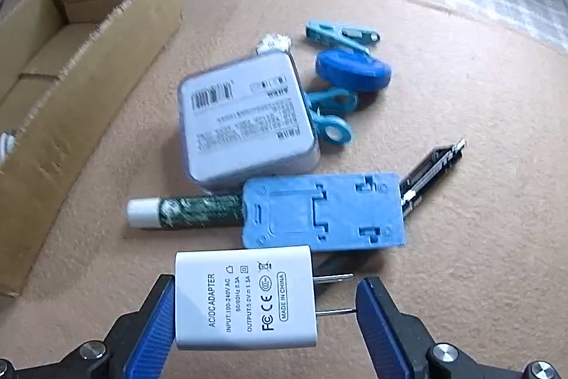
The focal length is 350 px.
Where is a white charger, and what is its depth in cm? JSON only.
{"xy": [236, 300], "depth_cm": 10.8}
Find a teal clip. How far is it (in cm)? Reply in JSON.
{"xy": [324, 104], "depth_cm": 20.7}
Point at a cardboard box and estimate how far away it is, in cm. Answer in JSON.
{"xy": [73, 16], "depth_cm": 29.5}
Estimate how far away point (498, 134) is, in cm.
19.9
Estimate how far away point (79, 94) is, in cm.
17.8
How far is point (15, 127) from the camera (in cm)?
23.6
